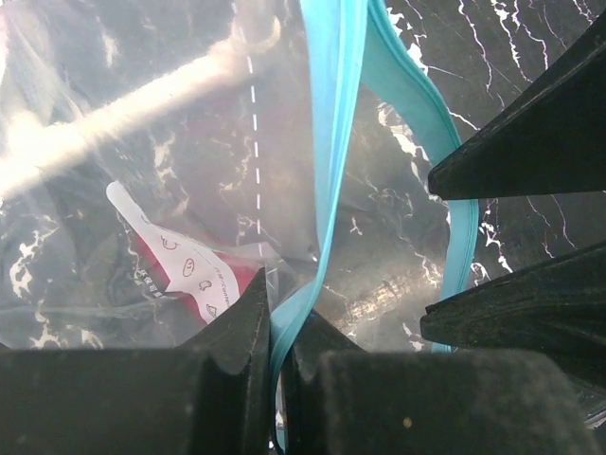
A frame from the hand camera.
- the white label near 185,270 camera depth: 32 cm
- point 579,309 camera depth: 10 cm
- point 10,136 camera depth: 28 cm
